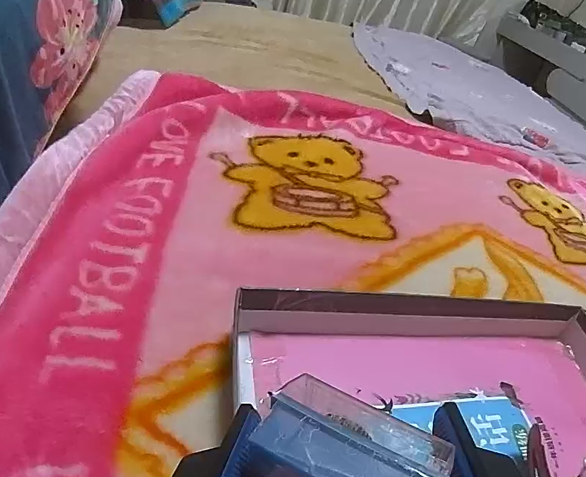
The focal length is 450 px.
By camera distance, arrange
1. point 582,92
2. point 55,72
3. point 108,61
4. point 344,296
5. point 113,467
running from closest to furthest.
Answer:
point 113,467
point 344,296
point 55,72
point 108,61
point 582,92

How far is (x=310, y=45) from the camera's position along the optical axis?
1.09 meters

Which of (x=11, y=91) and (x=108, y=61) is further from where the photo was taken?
(x=108, y=61)

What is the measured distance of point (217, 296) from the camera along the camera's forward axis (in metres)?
0.32

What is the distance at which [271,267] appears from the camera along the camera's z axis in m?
0.36

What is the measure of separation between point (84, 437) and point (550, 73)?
2.68 meters

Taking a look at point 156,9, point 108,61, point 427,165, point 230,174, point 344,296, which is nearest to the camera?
point 344,296

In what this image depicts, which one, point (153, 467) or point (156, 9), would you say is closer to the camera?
point (153, 467)

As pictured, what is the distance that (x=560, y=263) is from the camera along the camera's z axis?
0.47 meters

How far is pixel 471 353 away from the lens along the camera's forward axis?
1.039 feet

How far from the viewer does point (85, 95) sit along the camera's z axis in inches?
24.15

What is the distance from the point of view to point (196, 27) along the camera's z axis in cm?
104.3

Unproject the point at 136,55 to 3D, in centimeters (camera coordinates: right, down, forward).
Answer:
(-31.5, -37.1, 80.5)

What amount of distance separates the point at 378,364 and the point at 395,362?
0.01m

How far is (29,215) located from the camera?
325mm

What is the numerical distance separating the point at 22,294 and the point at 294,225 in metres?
0.24

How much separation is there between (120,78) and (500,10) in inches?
108.18

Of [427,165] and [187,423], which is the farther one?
[427,165]

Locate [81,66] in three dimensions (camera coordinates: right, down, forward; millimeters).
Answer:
(-209, -175, 384)

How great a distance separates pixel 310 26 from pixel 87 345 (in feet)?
4.29

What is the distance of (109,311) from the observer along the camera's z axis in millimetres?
291

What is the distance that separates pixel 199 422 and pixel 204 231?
17.9 cm

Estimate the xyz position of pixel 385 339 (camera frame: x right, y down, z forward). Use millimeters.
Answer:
(67, 73, 314)
